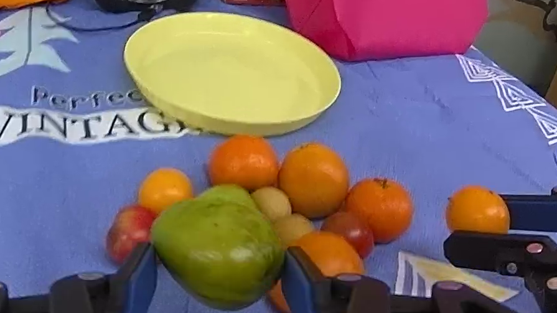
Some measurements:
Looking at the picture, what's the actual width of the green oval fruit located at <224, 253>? 0.040 m
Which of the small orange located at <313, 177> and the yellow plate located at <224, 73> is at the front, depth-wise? The small orange
